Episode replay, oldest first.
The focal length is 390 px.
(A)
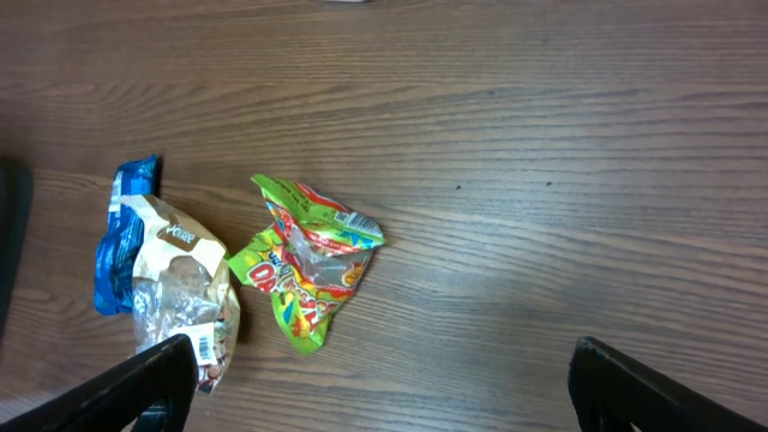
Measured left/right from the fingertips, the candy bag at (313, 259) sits 60mm left.
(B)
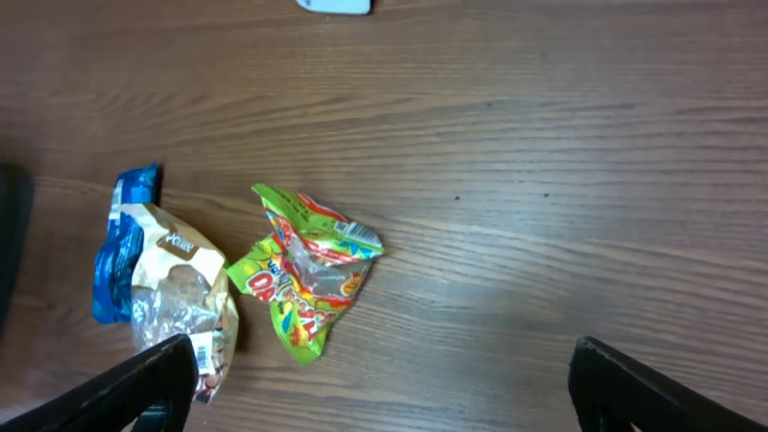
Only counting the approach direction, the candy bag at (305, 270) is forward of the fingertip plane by 222mm.
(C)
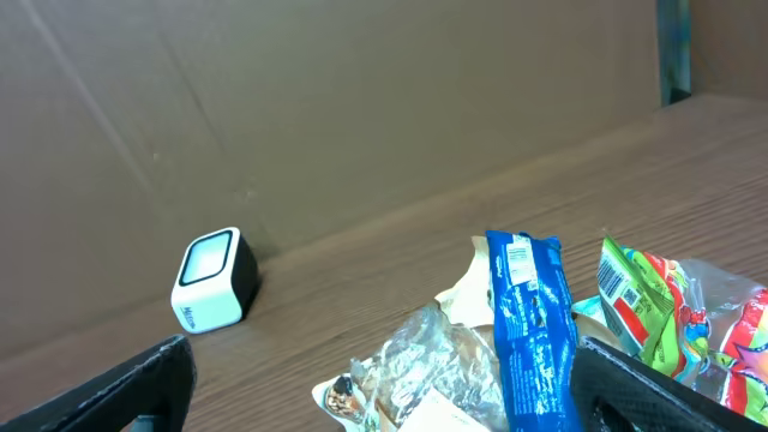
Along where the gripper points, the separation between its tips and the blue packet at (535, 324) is 122mm.
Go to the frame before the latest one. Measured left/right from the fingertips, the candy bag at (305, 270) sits 68mm left.
